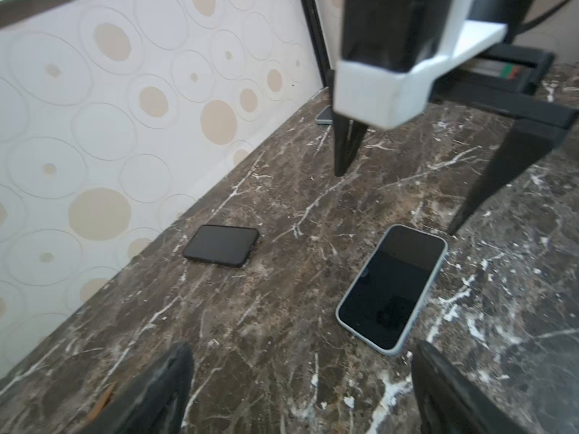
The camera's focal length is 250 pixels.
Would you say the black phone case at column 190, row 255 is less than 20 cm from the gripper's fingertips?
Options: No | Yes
No
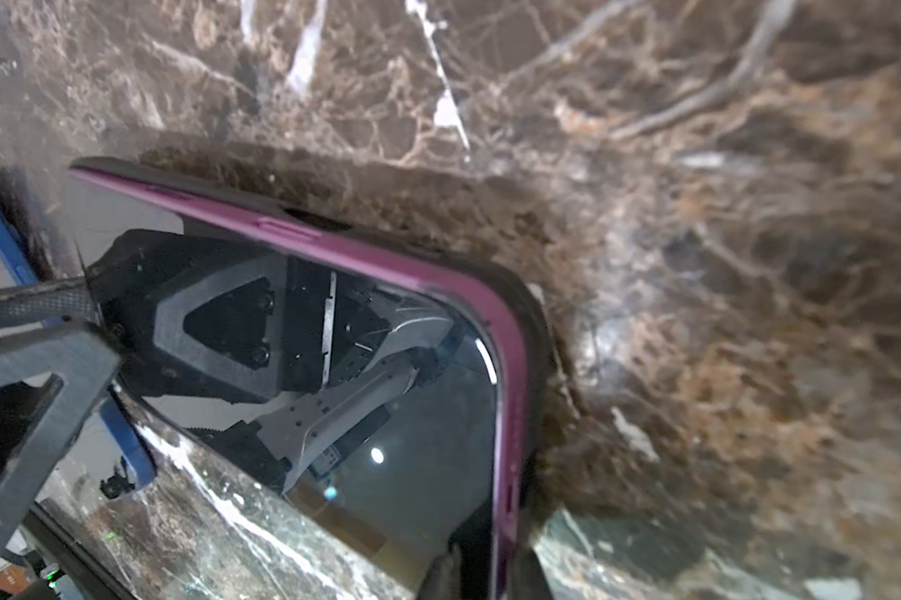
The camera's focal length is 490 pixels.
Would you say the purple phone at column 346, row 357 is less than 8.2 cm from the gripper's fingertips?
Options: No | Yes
Yes
